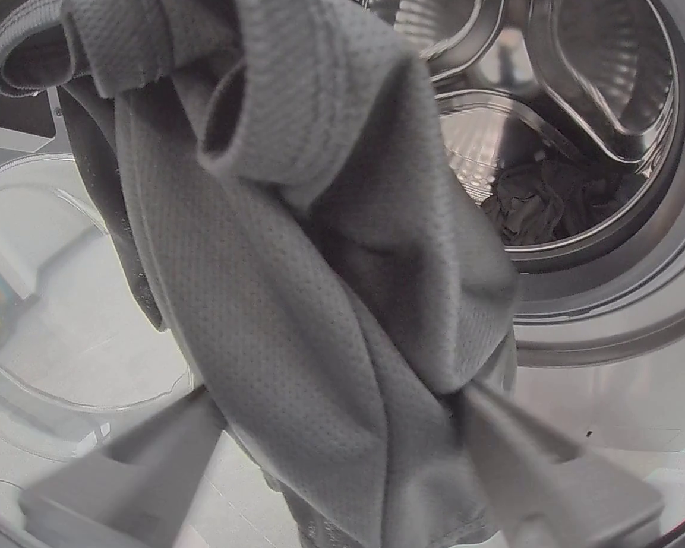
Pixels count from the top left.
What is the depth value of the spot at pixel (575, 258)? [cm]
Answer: About 25.0 cm
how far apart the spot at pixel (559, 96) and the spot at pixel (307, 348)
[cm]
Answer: About 46.0 cm
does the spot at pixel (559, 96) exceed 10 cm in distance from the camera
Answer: Yep
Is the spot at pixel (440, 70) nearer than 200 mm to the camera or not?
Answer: Nope
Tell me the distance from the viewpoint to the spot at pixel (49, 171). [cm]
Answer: About 18.9 cm
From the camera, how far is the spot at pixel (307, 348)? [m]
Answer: About 0.067 m
